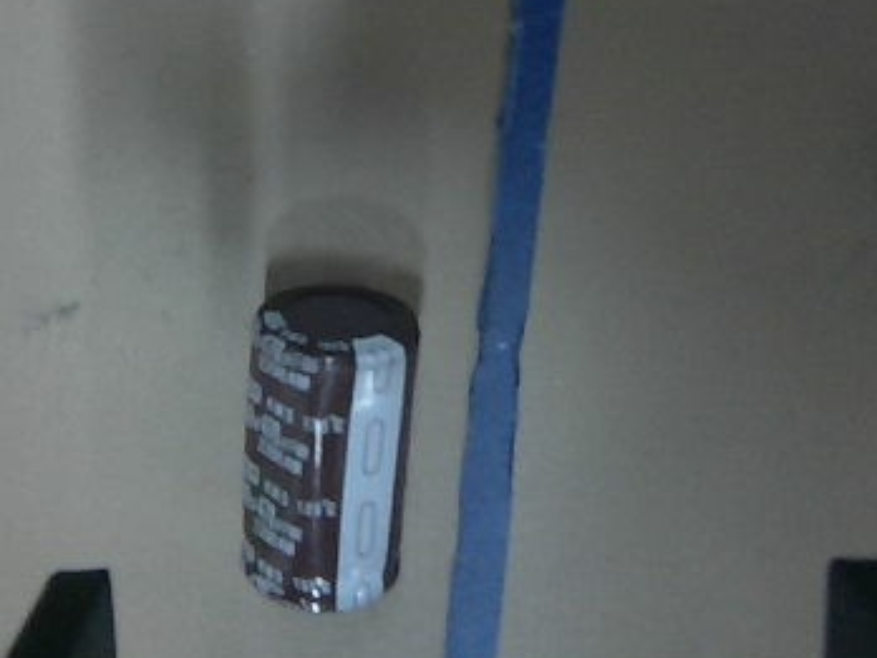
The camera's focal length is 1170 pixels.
Checking alignment with the capacitor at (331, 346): does the arm go left or right?
(A) right
(B) left
(B)
Distance from the jaw tips to the capacitor along the approach axis?
(A) 12cm
(B) 4cm
(C) 7cm
(B)
